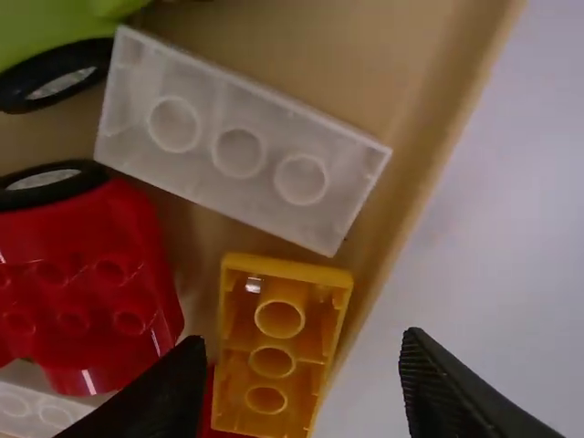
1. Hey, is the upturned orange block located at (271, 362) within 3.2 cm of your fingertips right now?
Yes
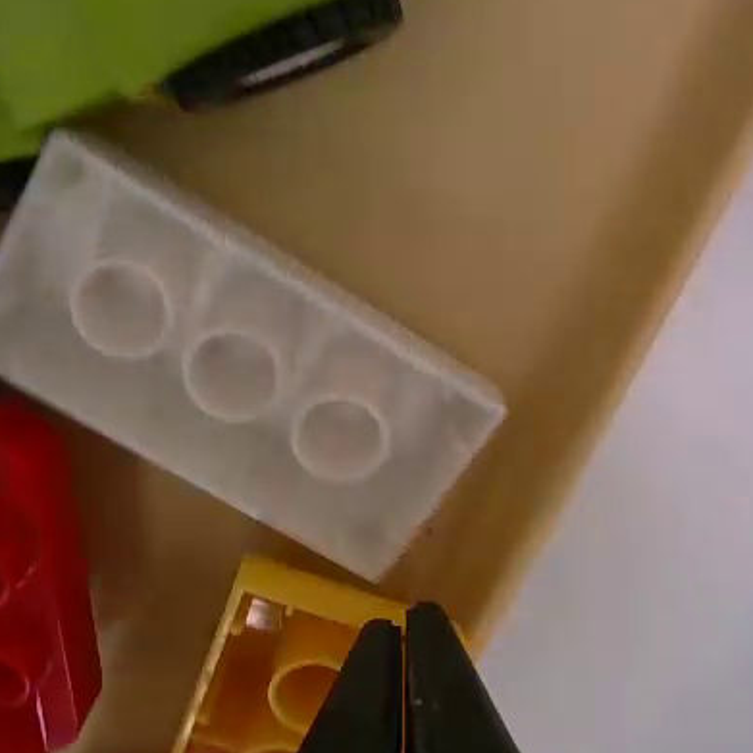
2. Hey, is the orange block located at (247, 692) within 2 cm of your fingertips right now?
No
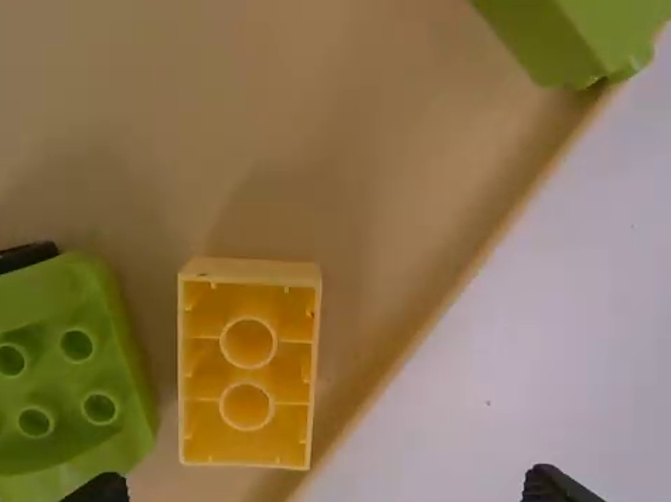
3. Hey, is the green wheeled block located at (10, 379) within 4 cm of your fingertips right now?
No
